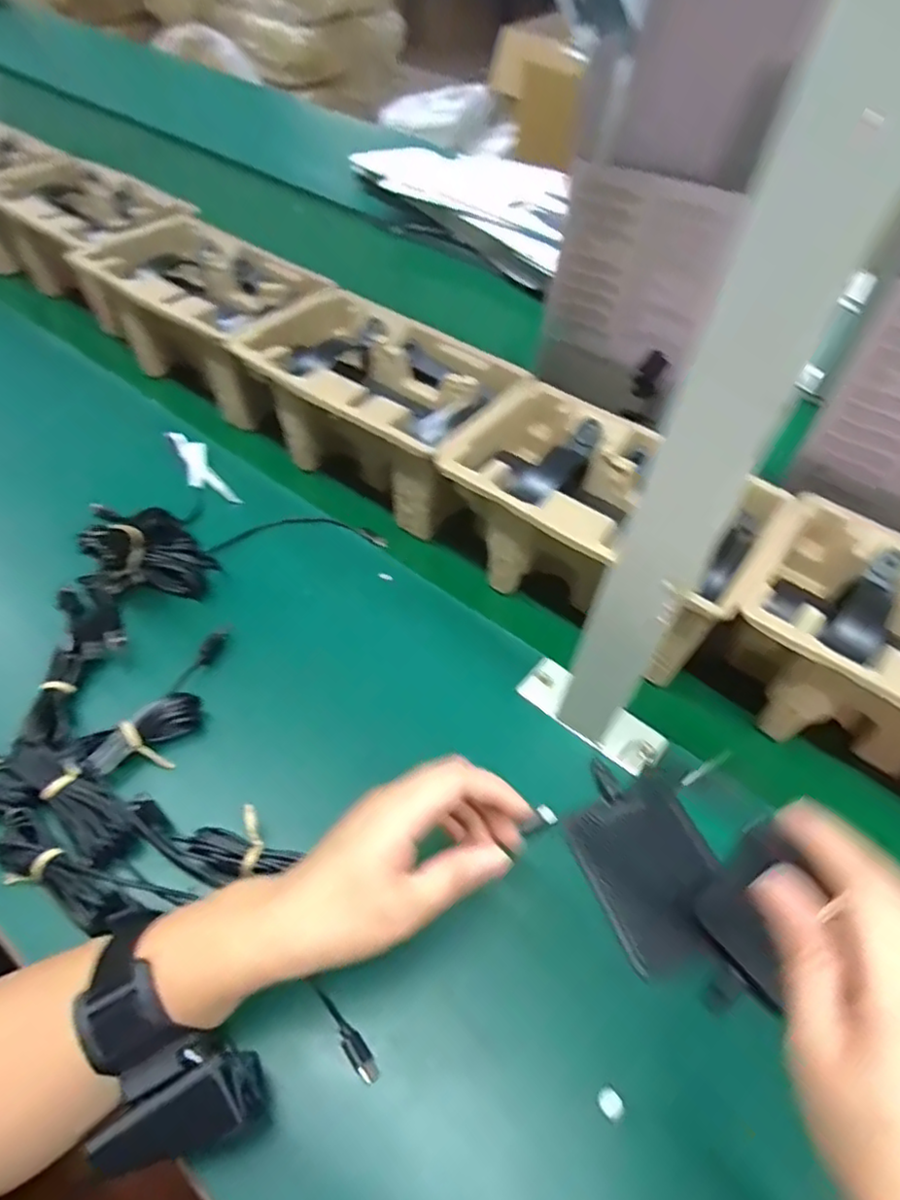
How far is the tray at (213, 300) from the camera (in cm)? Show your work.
Edge pixels: (70, 260), (331, 284)
Real span ≈ 27.2 cm
Span in the image = sqrt((331 - 70)^2 + (284 - 260)^2) = 262 px
Focal length ≈ 650 px
Distance from the camera = focal length * real span / span in the image = 650 * 27.2 / 262 = 67.5 cm
